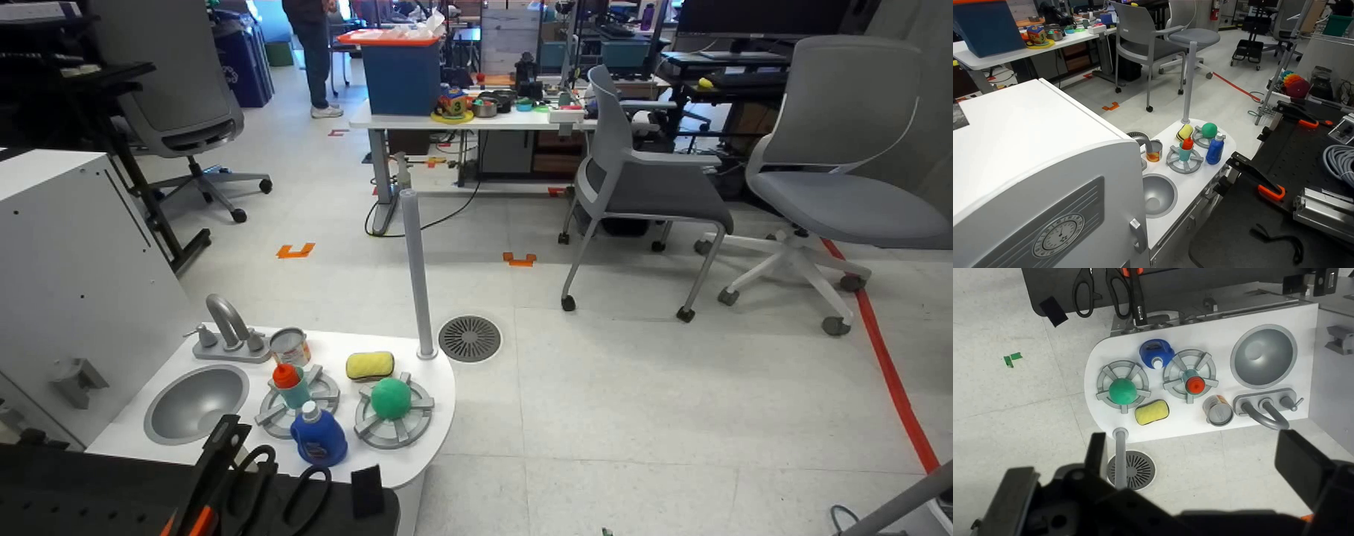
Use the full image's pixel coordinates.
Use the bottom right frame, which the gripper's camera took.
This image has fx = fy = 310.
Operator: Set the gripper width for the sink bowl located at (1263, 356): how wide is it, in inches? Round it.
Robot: Around 7 inches across.
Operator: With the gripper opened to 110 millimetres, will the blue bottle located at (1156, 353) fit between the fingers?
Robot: yes
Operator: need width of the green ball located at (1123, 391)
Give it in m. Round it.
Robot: Something like 0.07 metres.
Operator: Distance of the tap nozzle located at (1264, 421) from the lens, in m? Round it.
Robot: I'd estimate 0.78 metres.
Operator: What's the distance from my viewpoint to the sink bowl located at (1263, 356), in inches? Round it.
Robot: 32 inches.
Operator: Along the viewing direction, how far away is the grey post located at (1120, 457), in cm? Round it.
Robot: 80 centimetres or so.
